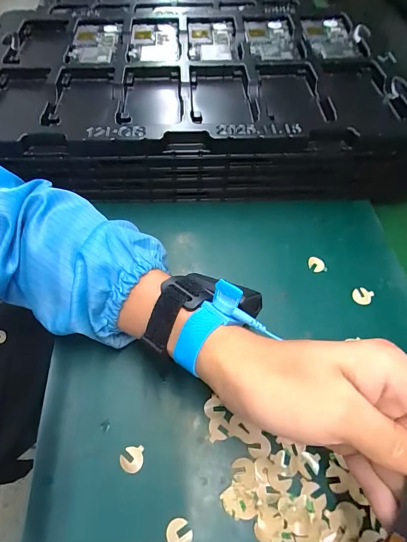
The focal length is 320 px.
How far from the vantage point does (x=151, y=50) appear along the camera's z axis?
0.451m

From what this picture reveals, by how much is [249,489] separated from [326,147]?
33.3cm

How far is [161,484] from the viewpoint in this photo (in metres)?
0.241

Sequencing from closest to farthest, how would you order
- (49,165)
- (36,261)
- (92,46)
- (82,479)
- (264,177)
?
(82,479) → (36,261) → (49,165) → (264,177) → (92,46)

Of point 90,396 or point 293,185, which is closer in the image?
point 90,396

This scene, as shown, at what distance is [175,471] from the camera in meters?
0.246

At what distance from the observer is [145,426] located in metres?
0.260

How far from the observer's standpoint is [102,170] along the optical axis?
354 mm

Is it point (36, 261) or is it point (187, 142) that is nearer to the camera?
point (36, 261)

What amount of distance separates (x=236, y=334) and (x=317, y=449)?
126 millimetres

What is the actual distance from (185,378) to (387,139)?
1.040 ft

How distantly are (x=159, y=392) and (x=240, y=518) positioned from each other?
4.15 inches

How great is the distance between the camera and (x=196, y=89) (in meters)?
0.429

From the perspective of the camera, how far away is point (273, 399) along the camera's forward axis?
177 millimetres

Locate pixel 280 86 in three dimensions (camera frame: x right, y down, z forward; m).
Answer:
(0.101, -0.251, 0.446)

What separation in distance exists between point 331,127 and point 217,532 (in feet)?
1.279

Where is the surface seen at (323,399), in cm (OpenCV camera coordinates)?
(5.9, 6.5, 16.9)

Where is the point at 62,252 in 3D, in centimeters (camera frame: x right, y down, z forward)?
(-12.2, -1.6, 26.3)

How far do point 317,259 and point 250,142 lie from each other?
144 mm

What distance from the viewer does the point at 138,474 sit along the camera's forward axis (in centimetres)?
24.2

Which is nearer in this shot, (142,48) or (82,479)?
(82,479)

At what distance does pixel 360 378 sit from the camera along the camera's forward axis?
0.176 meters

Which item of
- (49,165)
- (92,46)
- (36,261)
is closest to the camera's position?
(36,261)
